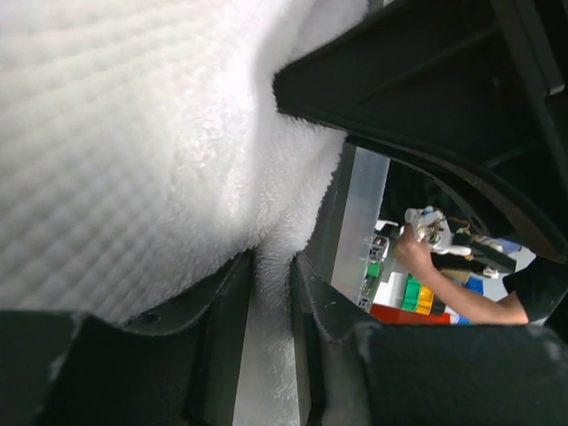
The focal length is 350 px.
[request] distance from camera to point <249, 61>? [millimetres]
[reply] 126 millimetres
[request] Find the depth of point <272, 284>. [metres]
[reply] 0.143 metres
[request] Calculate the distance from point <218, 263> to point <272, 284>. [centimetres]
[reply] 2.6 centimetres
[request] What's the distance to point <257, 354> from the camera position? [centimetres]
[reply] 14.6 centimetres
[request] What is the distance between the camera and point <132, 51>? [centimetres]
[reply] 8.7 centimetres
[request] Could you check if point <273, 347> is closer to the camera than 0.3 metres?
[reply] yes
